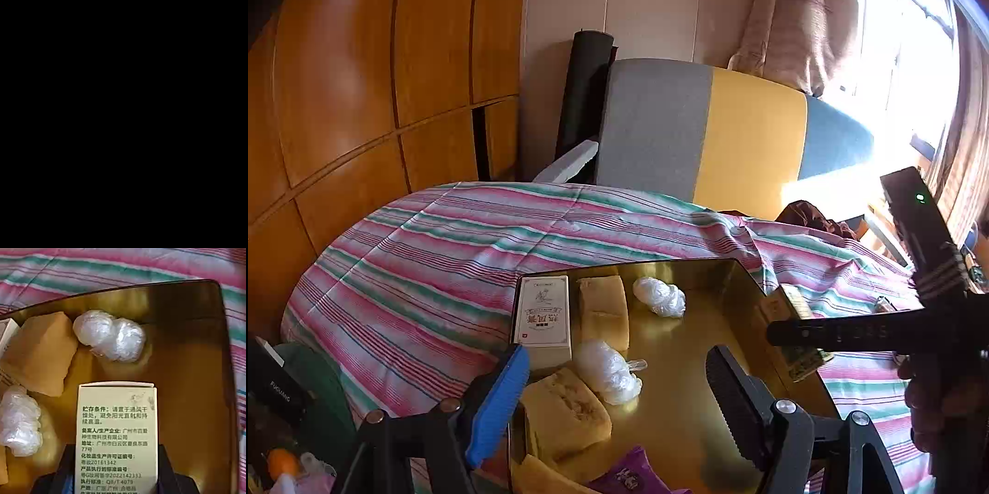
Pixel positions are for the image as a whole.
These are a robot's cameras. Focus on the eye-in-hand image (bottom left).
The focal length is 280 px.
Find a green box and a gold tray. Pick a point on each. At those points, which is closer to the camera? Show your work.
Green box: pixel (115, 469), depth ≈ 9.6 cm
Gold tray: pixel (211, 378), depth ≈ 22.8 cm
Comparison: 9.6 < 22.8
Closer: green box
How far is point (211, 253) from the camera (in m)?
0.30
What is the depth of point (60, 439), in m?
0.25
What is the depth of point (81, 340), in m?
0.26
